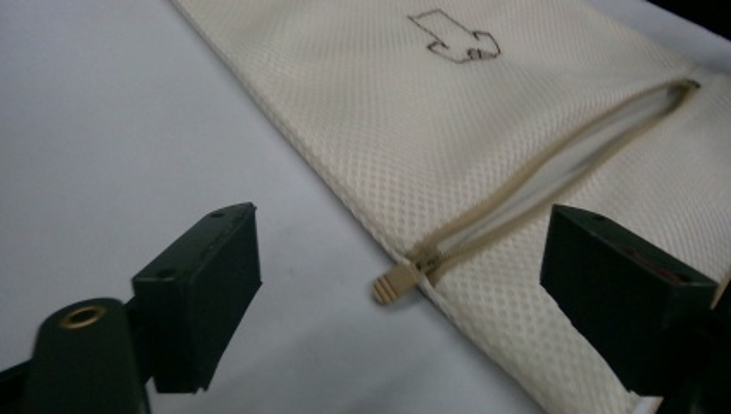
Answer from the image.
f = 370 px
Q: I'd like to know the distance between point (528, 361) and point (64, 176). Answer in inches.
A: 7.4 inches
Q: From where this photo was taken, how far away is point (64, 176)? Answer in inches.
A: 5.7 inches
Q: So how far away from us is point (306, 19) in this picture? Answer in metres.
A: 0.244 metres
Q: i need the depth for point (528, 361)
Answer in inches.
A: 5.2 inches
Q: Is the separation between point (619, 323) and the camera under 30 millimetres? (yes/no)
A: no
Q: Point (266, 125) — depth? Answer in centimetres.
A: 18.0 centimetres
